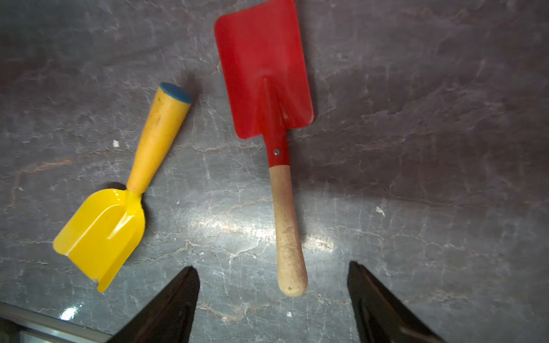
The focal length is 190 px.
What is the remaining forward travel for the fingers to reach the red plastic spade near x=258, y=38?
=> ~0.117 meters
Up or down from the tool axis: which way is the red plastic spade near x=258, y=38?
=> up
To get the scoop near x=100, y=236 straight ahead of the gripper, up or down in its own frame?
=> down
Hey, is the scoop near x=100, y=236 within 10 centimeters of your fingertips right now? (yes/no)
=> no
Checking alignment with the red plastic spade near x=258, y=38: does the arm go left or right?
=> left
